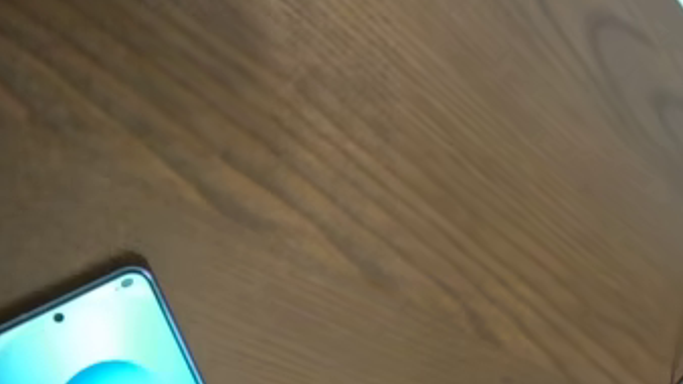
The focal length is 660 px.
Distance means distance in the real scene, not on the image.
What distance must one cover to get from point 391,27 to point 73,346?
21.8 cm

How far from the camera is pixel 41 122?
9.64 inches

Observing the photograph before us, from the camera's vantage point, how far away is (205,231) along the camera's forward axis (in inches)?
10.95

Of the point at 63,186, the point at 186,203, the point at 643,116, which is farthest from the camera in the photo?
the point at 643,116

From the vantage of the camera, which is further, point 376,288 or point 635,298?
point 635,298

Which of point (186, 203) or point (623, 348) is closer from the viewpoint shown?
point (186, 203)

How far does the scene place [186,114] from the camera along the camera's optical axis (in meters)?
0.278

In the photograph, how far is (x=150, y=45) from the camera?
0.272 metres

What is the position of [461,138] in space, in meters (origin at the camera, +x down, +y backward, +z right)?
(-0.030, -0.378, 0.070)

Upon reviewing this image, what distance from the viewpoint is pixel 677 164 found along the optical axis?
545mm

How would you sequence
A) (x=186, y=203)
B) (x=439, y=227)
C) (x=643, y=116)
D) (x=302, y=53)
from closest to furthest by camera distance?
(x=186, y=203) < (x=302, y=53) < (x=439, y=227) < (x=643, y=116)

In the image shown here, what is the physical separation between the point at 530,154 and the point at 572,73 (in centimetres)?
8.0

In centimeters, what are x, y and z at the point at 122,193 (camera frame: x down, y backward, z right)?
(0.1, -25.9, -8.2)

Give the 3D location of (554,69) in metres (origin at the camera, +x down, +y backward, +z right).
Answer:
(-0.082, -0.440, 0.144)

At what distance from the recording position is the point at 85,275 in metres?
0.248

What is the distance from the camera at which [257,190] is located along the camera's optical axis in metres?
0.295

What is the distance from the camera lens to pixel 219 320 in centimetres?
27.8

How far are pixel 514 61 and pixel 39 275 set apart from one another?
29.9 cm

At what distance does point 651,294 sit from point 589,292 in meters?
0.094

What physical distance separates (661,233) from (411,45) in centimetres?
29.9

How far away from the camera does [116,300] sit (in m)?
0.245

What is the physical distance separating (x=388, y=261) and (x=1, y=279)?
0.573 feet

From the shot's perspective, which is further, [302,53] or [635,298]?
[635,298]
